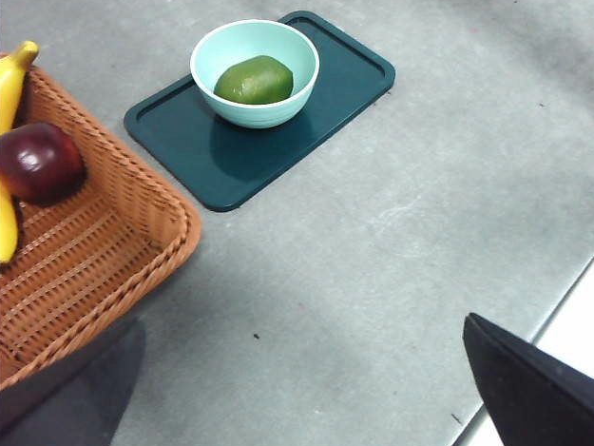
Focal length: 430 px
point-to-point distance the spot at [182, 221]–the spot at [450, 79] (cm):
35
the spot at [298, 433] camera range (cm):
31
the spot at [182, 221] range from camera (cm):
32
